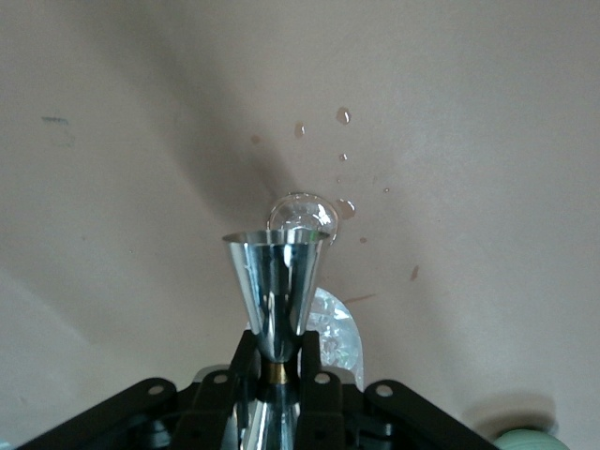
| the shiny metal jigger at (277, 281) camera depth | 139 mm |
| depth reading for pixel (7, 195) | 331 mm |
| pixel (141, 54) range from camera | 262 mm |
| pixel (318, 429) or pixel (380, 395) in front | pixel (318, 429) |
